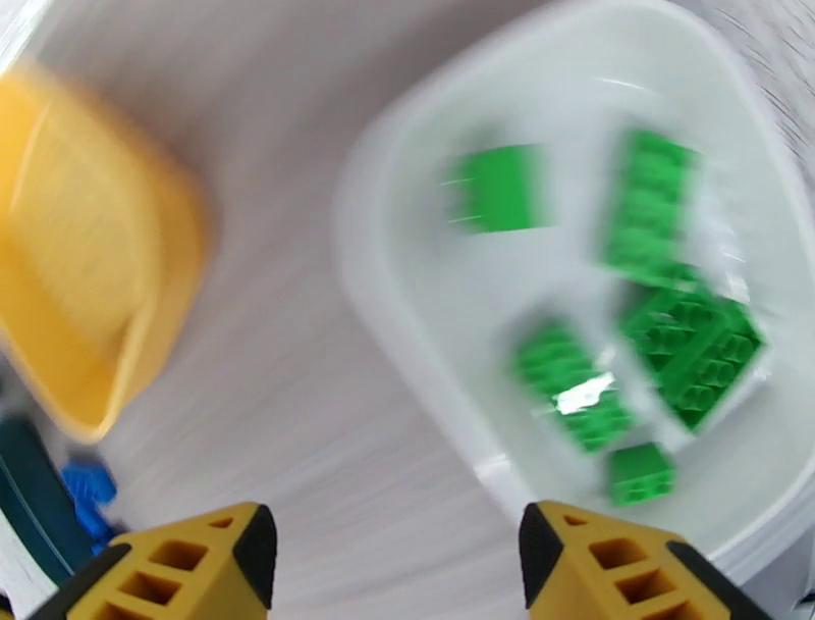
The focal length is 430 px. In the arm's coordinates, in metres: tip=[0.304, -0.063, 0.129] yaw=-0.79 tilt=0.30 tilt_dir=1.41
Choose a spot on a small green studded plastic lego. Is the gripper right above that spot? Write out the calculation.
Small green studded plastic lego: at (641, 470)
Spot straight below the gripper: (454, 363)
Error right in the image: about 0.100 m
Error up in the image: about -0.050 m
Image right, in the arm's axes = (cos(yaw), sin(yaw)) = (cos(-0.79), sin(-0.79)) = (0.704, -0.710)
Image up, in the arm's axes = (-sin(yaw), cos(yaw)) = (0.710, 0.704)
Move = error right * image right + error up * image up = 0.100 * (0.704, -0.710) + (-0.050) * (0.710, 0.704) = (0.035, -0.106) m
Target = tip + move = (0.304, -0.063) + (0.035, -0.106) = (0.339, -0.169) m
Distance to move = sqrt(0.035^2 + (-0.106)^2) = 0.112 m
Lined up (within 0.02 m)? 0.112 >= 0.02, so no
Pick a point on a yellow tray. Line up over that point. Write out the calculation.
Yellow tray: at (106, 236)
Spot straight below the gripper: (454, 363)
Error right in the image: about -0.210 m
Error up in the image: about 0.068 m
Image right, in the arm's axes = (cos(yaw), sin(yaw)) = (cos(-0.79), sin(-0.79)) = (0.704, -0.710)
Image up, in the arm's axes = (-sin(yaw), cos(yaw)) = (0.710, 0.704)
Move = error right * image right + error up * image up = -0.210 * (0.704, -0.710) + 0.068 * (0.710, 0.704) = (-0.100, 0.197) m
Target = tip + move = (0.304, -0.063) + (-0.100, 0.197) = (0.204, 0.134) m
Distance to move = sqrt((-0.100)^2 + 0.197^2) = 0.221 m
Already lined up (within 0.02 m)? 0.221 >= 0.02, so no
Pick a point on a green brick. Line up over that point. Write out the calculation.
Green brick: at (499, 179)
Spot straight below the gripper: (454, 363)
Error right in the image: about 0.018 m
Error up in the image: about 0.082 m
Image right, in the arm's axes = (cos(yaw), sin(yaw)) = (cos(-0.79), sin(-0.79)) = (0.704, -0.710)
Image up, in the arm's axes = (-sin(yaw), cos(yaw)) = (0.710, 0.704)
Move = error right * image right + error up * image up = 0.018 * (0.704, -0.710) + 0.082 * (0.710, 0.704) = (0.071, 0.045) m
Target = tip + move = (0.304, -0.063) + (0.071, 0.045) = (0.375, -0.018) m
Distance to move = sqrt(0.071^2 + 0.045^2) = 0.084 m
Already lined up (within 0.02 m)? 0.084 >= 0.02, so no
